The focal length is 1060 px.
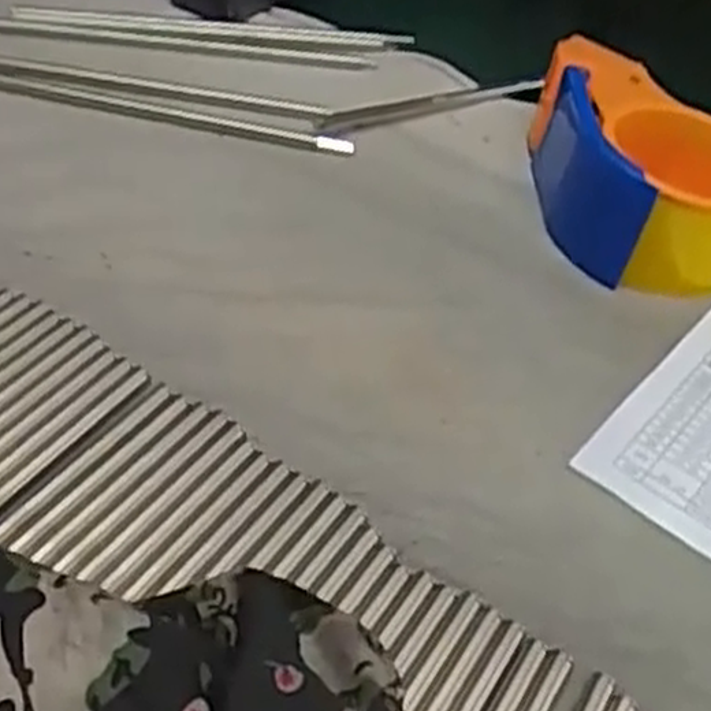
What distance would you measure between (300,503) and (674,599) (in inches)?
5.17

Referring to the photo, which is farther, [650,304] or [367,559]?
[650,304]

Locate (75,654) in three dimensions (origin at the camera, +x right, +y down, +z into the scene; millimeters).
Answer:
(-59, 63, 225)

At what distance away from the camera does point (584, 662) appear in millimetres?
346

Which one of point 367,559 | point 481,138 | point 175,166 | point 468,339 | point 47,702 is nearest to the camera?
point 47,702

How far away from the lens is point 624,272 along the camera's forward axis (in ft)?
1.63

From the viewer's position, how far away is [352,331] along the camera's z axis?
1.502 ft

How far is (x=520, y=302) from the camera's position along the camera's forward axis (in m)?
0.48

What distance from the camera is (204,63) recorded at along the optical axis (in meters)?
0.62

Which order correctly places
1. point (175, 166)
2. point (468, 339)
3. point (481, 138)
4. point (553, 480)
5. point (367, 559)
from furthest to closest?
point (481, 138)
point (175, 166)
point (468, 339)
point (553, 480)
point (367, 559)

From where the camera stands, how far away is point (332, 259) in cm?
48.9

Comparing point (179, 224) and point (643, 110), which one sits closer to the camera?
point (179, 224)

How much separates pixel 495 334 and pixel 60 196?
213 millimetres

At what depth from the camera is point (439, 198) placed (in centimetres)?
54.8

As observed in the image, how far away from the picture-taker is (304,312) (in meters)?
0.46

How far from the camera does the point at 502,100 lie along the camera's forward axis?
0.62 m

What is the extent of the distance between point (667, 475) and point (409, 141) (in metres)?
0.25

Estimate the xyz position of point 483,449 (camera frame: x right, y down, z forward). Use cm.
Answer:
(4.8, 3.5, 41.0)

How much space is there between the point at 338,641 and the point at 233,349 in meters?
0.20

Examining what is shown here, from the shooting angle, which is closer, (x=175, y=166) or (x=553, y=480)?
(x=553, y=480)

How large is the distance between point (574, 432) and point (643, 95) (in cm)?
20.2

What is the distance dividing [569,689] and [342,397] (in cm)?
14.2

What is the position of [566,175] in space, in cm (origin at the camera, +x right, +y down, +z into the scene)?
(10.2, -8.8, 51.9)
